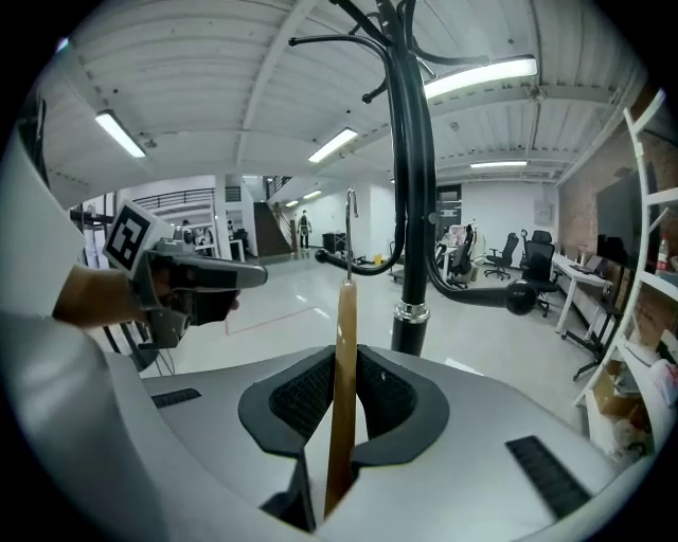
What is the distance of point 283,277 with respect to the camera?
12.138 feet

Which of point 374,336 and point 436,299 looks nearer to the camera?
point 374,336

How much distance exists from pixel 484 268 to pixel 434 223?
526.8 centimetres

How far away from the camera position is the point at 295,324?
1.901 meters

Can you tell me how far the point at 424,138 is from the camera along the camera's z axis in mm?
147

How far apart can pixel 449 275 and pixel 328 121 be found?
134.17 inches

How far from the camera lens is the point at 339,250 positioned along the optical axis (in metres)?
5.306

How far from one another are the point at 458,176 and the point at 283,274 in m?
5.884

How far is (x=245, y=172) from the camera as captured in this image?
3.032 meters

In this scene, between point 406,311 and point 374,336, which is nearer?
point 406,311

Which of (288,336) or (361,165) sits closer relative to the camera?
(288,336)

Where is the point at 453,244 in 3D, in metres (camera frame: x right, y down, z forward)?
(2.110, -0.477, 2.729)

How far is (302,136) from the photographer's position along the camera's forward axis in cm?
232.3

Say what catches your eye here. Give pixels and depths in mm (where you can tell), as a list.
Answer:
- flat light-brown wooden clothes hanger (344, 371)
- tall black metal coat rack (412, 211): 177 mm

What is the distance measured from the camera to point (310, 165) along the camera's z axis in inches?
148.32

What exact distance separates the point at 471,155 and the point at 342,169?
132.28 inches

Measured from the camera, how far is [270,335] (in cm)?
167.9

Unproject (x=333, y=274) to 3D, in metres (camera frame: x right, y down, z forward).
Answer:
(-0.293, 0.152, 3.873)
